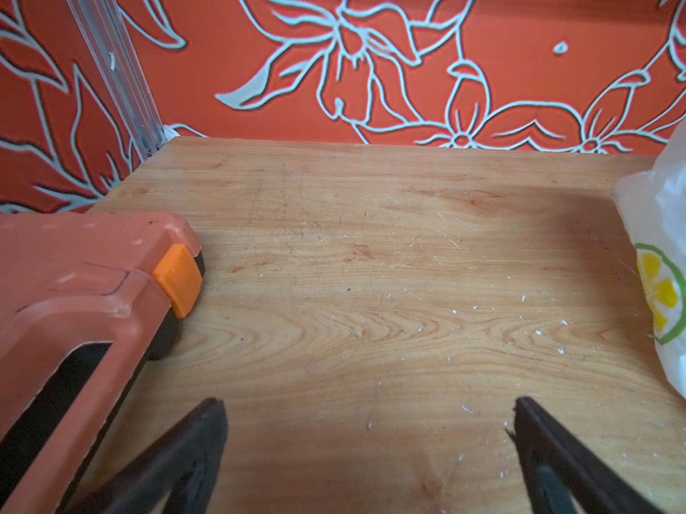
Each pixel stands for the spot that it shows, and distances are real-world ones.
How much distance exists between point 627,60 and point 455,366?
52.9 centimetres

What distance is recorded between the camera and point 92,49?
1.233 feet

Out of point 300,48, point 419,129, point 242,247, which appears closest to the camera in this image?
point 242,247

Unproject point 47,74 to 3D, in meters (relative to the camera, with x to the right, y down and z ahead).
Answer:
(-0.319, -0.186, 0.341)

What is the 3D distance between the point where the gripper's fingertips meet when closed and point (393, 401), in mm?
95

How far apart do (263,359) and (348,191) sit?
8.60 inches

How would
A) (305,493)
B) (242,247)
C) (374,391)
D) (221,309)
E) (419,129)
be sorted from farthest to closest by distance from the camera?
(419,129)
(242,247)
(221,309)
(374,391)
(305,493)

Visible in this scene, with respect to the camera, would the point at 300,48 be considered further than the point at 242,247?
Yes

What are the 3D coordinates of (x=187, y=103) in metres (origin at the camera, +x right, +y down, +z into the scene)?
(-0.223, -0.209, 0.435)

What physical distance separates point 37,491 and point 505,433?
8.37 inches

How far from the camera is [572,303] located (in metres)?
0.227

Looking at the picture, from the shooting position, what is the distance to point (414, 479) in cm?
15.2

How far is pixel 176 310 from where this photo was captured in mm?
209

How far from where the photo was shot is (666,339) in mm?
163

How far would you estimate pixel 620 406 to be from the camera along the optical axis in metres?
0.169

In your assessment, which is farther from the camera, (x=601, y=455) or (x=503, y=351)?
(x=503, y=351)

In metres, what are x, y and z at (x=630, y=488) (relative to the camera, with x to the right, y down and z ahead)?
(0.061, 0.046, 0.057)

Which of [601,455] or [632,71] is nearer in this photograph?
[601,455]

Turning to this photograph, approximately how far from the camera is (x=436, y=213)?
1.053 ft

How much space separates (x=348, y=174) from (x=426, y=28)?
0.215m

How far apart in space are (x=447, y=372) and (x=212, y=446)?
0.487ft

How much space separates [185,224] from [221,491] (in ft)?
0.514

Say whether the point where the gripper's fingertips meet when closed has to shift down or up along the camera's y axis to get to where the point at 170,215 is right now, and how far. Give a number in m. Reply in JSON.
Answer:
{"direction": "up", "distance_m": 0.076}

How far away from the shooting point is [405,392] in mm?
183

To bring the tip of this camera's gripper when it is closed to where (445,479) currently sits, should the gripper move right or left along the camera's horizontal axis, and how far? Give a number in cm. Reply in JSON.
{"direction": "right", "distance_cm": 4.5}

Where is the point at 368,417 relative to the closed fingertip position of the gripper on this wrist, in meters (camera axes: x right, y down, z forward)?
(0.006, 0.042, 0.079)

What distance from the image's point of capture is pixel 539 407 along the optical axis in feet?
0.269
